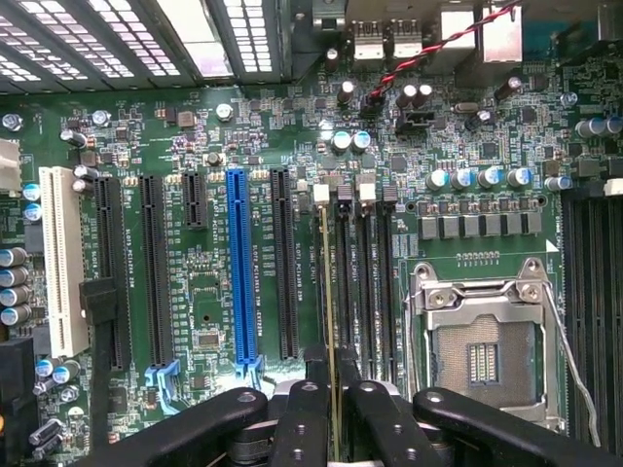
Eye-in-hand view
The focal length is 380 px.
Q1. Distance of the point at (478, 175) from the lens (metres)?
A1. 0.189 m

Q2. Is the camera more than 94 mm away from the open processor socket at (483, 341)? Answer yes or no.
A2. yes

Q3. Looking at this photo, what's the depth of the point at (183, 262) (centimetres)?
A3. 18.6 cm

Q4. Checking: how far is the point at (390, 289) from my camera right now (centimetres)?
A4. 18.7 cm

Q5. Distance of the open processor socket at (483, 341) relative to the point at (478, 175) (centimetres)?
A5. 8.3 cm

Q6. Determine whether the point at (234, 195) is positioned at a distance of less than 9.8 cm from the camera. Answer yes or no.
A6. no

